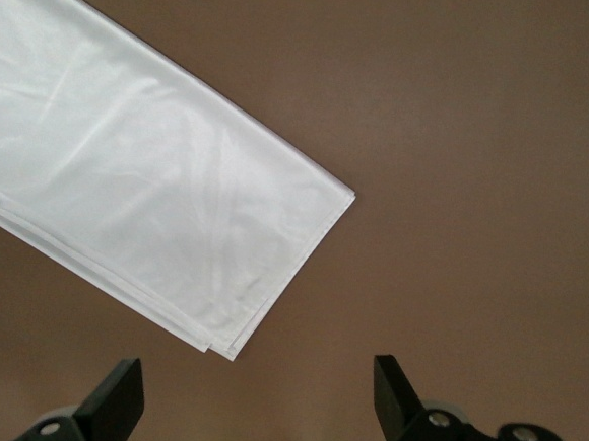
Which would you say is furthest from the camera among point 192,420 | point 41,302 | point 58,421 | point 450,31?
point 192,420

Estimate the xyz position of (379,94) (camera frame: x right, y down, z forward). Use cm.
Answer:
(12.4, -18.4, 57.5)

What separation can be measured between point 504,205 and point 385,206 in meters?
0.182

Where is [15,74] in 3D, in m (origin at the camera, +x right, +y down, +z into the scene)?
(-0.414, -0.217, 0.568)

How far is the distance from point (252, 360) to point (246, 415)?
107 millimetres

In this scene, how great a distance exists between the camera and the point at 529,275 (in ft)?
2.060

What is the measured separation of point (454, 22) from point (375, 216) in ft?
0.977

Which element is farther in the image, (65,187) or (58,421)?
(65,187)

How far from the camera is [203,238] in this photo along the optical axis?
0.618 meters

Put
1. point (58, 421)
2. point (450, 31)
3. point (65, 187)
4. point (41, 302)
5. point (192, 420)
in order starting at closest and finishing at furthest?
point (58, 421) → point (450, 31) → point (65, 187) → point (41, 302) → point (192, 420)

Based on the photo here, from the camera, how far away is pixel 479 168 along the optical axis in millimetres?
595

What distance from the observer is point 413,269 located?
2.058ft

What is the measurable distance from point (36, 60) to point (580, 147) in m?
0.816

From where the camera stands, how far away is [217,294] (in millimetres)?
637

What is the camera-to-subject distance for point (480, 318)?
0.643 metres

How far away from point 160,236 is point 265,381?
30.2cm

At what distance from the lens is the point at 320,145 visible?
59.0cm

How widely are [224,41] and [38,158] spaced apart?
340 mm

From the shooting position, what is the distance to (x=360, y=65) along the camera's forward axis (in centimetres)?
56.7

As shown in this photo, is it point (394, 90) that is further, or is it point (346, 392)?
point (346, 392)

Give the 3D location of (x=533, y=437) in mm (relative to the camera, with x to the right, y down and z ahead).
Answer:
(57, 52, 95)

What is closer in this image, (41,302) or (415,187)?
(415,187)

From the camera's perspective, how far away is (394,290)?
63.4cm
